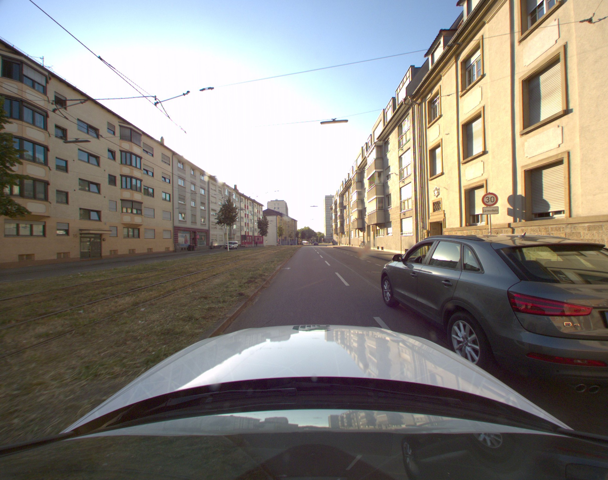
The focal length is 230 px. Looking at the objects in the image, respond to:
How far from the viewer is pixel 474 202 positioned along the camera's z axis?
11590 mm

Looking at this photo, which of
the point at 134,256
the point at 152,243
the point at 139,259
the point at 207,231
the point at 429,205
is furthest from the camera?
the point at 207,231

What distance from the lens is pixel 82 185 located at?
23.3 metres

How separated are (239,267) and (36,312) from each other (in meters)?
8.09

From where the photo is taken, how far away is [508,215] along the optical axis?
9.33 metres

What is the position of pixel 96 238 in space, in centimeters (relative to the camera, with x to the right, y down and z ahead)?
(-2153, 3, 2308)

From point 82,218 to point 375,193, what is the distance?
30.3m

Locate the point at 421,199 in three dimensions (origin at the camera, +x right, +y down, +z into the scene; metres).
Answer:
(8.01, -2.76, 16.15)

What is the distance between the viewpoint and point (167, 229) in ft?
111

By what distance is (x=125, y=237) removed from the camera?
26.5 meters

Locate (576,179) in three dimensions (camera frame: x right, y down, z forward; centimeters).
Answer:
(826, -179, 700)

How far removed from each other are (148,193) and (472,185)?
37.1m

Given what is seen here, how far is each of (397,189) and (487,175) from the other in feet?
33.6

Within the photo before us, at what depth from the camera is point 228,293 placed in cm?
599

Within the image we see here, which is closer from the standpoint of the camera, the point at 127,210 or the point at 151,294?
the point at 151,294

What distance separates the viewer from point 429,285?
10.7ft

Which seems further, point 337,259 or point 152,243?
point 152,243

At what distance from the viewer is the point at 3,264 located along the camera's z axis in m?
15.9

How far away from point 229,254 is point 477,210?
2405 cm

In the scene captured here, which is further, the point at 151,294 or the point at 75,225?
the point at 75,225

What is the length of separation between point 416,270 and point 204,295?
4.88 meters

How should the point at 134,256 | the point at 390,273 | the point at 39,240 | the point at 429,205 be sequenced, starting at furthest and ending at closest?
the point at 134,256 > the point at 39,240 > the point at 429,205 > the point at 390,273

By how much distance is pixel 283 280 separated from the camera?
28.5 feet
